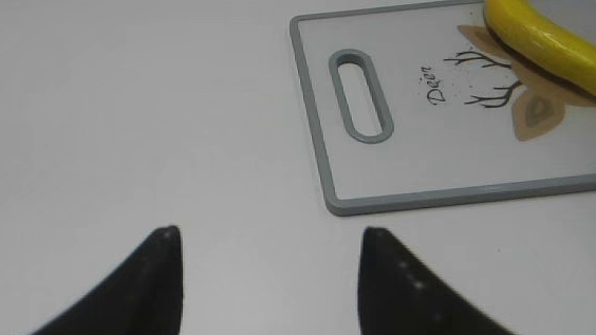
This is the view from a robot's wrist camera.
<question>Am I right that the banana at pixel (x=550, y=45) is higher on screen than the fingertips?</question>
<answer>yes</answer>
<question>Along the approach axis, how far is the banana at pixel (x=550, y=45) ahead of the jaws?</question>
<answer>approx. 12.8 in</answer>
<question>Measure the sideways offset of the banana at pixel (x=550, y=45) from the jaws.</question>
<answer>right 9.2 in</answer>
